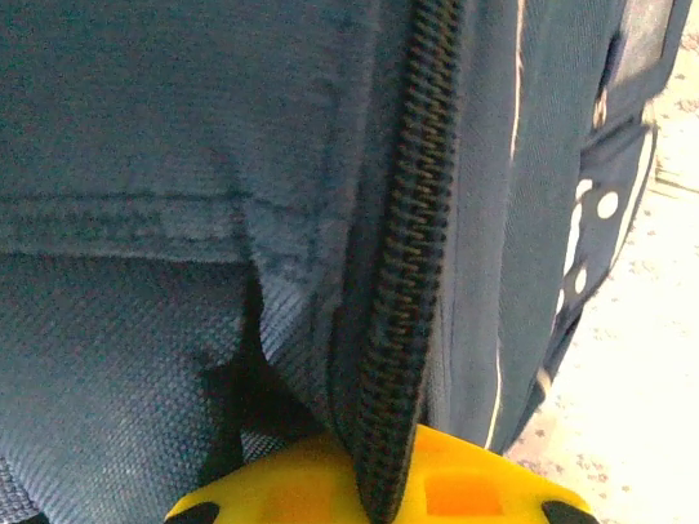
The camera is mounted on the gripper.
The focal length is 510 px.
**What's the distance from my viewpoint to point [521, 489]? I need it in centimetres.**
6.5 cm

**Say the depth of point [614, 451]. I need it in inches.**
27.9 in

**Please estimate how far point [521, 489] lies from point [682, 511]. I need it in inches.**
30.7 in

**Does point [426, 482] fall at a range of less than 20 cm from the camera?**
yes

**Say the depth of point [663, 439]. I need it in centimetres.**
68.2 cm

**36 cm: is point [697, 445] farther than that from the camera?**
yes

